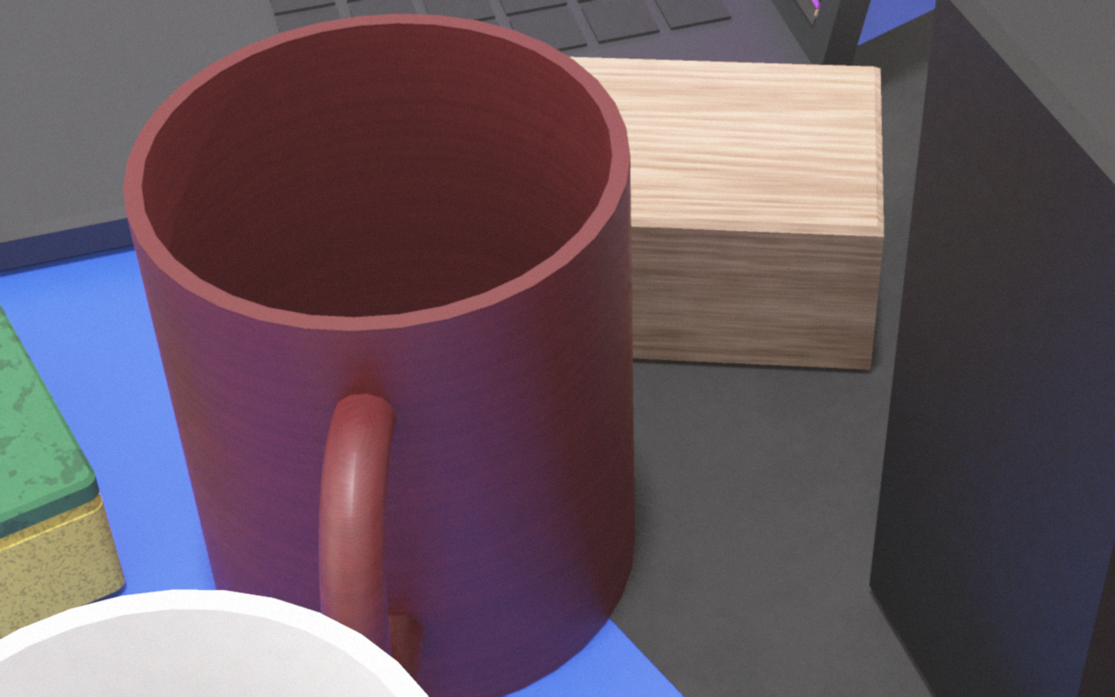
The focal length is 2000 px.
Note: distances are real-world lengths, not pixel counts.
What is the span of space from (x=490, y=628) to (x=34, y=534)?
0.288 ft

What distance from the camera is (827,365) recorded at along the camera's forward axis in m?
0.429

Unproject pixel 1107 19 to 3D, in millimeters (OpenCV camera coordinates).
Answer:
(77, -46, 280)

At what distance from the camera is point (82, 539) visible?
37.8cm

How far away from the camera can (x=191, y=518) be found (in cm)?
40.7

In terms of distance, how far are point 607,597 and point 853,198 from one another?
0.098 m

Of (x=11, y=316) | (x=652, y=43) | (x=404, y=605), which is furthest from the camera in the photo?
(x=652, y=43)

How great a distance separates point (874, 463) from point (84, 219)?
0.618ft

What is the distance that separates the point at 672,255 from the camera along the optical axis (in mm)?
412

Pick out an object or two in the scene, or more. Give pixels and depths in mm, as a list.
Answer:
- block (752, 209): 408 mm

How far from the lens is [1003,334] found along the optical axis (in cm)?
30.0

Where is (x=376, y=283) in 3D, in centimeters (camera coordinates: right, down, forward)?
(-3.7, -1.3, 40.3)

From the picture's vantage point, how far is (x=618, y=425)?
13.98 inches

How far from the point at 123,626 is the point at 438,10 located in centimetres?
28.9

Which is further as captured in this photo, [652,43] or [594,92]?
[652,43]

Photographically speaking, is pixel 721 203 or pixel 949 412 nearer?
pixel 949 412

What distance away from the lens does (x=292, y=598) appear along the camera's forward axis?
1.161 feet

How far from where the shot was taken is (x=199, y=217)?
36.2cm
